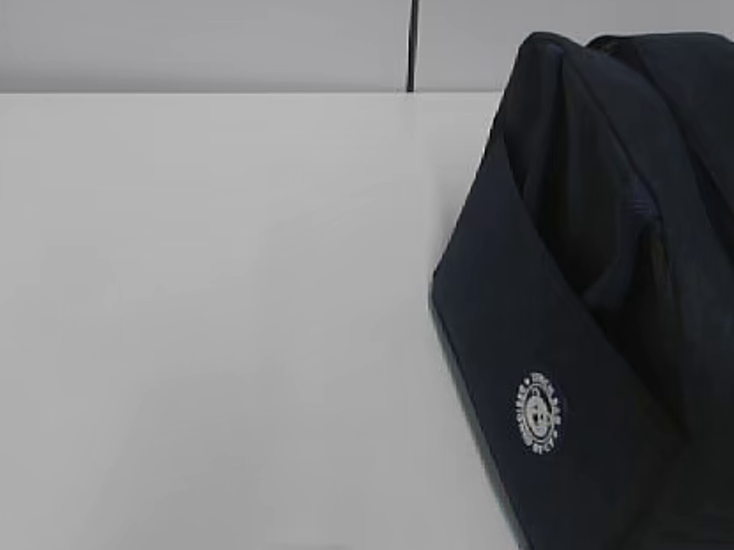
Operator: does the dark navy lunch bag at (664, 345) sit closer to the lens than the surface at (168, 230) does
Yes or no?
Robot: Yes.
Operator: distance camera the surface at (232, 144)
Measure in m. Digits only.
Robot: 0.59
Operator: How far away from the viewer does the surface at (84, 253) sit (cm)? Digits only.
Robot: 52
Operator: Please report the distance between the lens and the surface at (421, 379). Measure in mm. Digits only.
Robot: 462
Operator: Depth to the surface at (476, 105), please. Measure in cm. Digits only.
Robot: 63
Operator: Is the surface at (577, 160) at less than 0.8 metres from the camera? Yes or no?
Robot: Yes.
